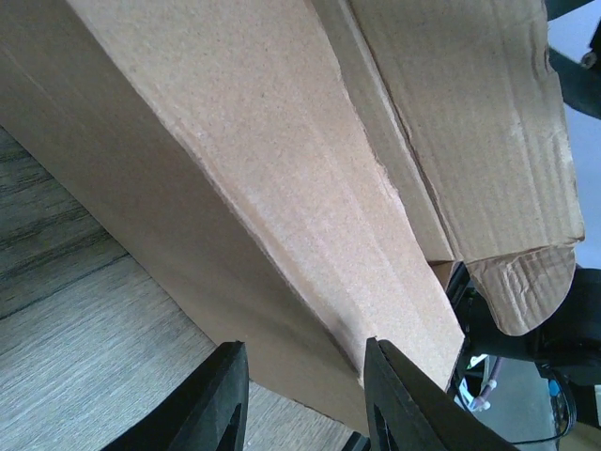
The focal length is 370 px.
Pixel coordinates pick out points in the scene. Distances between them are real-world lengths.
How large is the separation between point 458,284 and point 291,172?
348 mm

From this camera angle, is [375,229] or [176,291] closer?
[375,229]

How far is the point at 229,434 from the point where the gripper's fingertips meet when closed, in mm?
25

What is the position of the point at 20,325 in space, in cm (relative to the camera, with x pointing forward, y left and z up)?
(11.9, 9.3, -3.2)

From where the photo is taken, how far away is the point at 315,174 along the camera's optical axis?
0.089 metres

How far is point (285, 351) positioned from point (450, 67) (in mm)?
105

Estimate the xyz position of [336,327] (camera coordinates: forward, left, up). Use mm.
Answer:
(90, -8, -24)

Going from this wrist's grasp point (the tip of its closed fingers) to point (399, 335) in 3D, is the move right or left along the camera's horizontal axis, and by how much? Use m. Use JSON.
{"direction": "right", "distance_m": 0.029}

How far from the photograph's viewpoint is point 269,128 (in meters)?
0.078

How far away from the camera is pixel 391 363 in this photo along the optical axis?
7.6 cm

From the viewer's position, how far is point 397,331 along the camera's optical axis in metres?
0.113

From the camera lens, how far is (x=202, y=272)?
10.7 cm

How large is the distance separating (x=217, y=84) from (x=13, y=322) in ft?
0.358

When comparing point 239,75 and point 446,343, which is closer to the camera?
point 239,75

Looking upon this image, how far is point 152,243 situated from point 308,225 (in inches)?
2.30

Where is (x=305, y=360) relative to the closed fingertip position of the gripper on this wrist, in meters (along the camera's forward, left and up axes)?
(0.014, 0.000, -0.004)

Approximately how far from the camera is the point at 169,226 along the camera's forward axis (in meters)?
0.096

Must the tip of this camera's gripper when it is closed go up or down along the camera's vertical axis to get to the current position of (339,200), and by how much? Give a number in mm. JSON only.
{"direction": "up", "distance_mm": 42}

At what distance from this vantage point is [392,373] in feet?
0.234

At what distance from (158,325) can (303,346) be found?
3.14 inches

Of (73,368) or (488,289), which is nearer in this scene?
(73,368)

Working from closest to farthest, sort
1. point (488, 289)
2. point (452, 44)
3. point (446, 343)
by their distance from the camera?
point (452, 44) → point (446, 343) → point (488, 289)

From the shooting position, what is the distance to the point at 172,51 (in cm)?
6.1

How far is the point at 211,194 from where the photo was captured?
0.070 metres

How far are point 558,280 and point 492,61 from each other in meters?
0.094

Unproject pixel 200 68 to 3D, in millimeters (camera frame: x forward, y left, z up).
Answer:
(65, 18, 28)

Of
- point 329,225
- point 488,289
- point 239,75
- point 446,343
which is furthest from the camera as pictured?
point 488,289
